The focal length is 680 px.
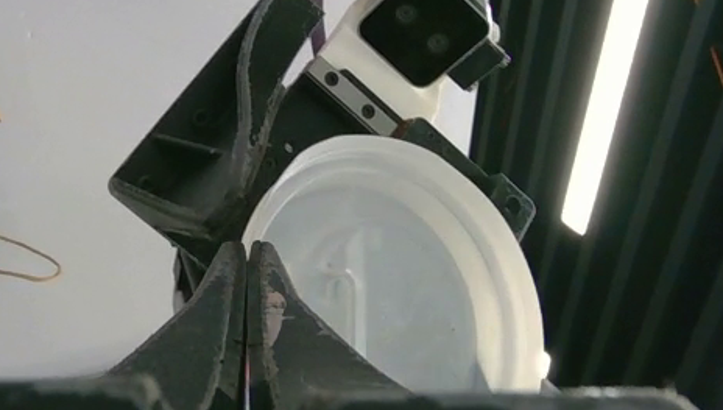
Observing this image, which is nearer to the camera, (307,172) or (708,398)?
(307,172)

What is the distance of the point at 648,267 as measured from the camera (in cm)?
201.7

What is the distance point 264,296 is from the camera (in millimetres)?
105

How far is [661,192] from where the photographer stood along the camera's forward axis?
187.7 cm

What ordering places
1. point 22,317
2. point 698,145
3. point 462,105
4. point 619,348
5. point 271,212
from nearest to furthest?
point 271,212 < point 22,317 < point 462,105 < point 698,145 < point 619,348

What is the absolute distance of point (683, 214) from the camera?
71.41 inches

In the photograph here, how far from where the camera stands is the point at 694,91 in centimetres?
175.6

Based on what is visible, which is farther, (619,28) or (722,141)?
(619,28)

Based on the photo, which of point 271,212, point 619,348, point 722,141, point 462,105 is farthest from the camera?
point 619,348

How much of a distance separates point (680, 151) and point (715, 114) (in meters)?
0.133

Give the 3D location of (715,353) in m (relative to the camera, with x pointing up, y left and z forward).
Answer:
(-0.368, -0.875, 1.866)

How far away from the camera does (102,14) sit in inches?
26.21

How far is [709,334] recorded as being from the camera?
183.3 cm

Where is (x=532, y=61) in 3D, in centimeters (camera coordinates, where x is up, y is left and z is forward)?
(46.0, -53.2, 223.3)

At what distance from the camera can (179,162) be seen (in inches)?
8.70

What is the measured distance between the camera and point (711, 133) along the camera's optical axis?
1.720 m

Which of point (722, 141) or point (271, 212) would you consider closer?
point (271, 212)

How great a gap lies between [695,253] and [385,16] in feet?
5.823

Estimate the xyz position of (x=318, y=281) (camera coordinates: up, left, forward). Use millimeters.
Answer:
(-19, 11, 170)

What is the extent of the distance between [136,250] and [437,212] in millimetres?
721

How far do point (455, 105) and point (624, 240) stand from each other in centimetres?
132.6

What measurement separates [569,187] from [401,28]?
79.04 inches

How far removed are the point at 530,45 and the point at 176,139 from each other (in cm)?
214.5
